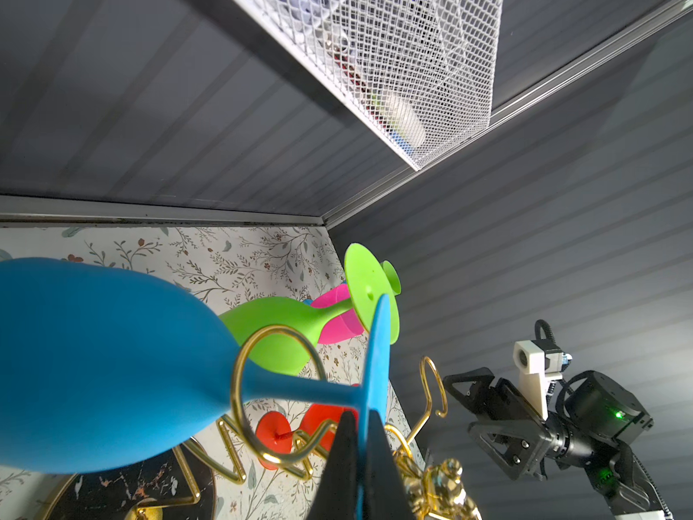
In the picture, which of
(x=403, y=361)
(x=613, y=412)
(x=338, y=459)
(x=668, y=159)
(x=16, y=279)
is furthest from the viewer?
(x=403, y=361)

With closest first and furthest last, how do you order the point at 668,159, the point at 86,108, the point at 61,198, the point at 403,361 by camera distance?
the point at 86,108, the point at 61,198, the point at 668,159, the point at 403,361

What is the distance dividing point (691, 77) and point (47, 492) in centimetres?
115.0

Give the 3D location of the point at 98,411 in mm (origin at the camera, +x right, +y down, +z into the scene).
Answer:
(-82, 47, 99)

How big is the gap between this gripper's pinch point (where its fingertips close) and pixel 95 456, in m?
0.091

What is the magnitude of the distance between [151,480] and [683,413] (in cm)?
100.2

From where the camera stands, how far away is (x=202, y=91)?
1.030 feet

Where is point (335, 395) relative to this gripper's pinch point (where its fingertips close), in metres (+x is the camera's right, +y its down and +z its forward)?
(-0.007, -0.008, 0.004)

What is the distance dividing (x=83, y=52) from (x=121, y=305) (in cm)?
24.2

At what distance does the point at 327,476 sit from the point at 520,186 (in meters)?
0.817

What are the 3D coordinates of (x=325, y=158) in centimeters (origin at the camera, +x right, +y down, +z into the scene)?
(-4.0, -18.5, 57.4)

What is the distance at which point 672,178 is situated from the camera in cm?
59.2

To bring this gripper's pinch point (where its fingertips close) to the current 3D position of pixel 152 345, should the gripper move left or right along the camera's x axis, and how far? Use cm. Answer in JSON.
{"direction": "left", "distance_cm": 7.3}

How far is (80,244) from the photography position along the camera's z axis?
0.352 meters

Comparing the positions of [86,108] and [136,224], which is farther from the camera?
[136,224]

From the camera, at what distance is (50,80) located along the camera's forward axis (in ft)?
0.807

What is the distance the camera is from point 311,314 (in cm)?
24.8

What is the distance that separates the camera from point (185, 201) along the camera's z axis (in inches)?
19.84

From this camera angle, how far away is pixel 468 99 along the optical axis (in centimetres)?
31.3

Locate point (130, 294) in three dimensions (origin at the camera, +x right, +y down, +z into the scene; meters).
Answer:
(-0.083, 0.012, 0.116)

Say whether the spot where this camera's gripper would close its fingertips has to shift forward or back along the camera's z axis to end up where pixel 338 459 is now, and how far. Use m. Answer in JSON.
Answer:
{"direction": "back", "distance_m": 0.022}

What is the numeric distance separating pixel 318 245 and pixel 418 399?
529 millimetres

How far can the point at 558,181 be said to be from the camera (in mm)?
682

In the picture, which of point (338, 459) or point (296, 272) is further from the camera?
point (296, 272)

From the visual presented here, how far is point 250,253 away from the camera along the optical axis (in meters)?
0.578

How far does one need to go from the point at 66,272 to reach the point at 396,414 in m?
0.824

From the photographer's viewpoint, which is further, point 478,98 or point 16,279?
point 478,98
